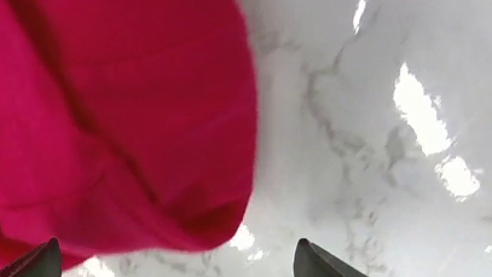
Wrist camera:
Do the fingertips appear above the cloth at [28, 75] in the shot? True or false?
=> false
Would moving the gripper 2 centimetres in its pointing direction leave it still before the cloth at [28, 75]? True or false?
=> true
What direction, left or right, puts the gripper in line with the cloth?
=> left
